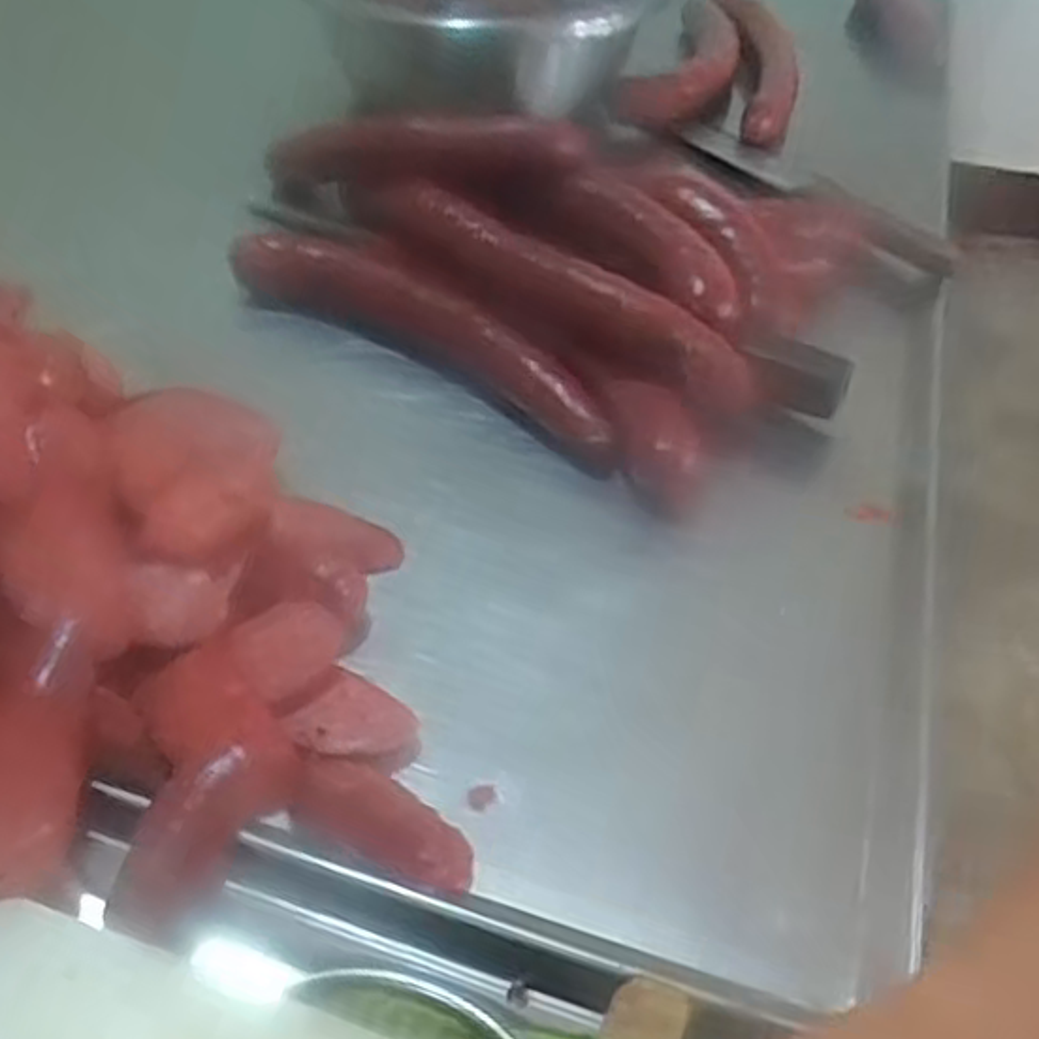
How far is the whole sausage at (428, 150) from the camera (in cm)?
67.7
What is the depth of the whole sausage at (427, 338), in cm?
61.5
